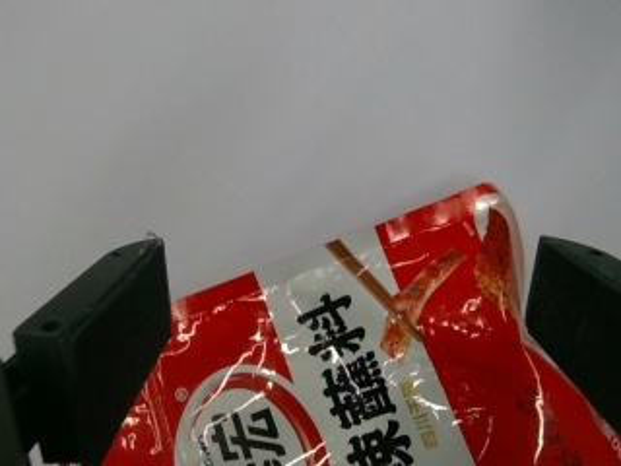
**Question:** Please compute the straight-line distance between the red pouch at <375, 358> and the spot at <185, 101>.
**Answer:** 16.9 centimeters

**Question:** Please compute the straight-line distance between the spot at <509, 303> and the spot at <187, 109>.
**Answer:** 18.7 centimeters

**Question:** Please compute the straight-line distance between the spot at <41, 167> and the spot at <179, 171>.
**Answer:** 8.3 centimeters

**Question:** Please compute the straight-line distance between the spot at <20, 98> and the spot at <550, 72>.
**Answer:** 29.7 centimeters

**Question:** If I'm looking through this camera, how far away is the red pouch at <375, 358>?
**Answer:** 17.4 centimeters

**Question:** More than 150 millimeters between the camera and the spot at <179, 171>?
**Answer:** Yep

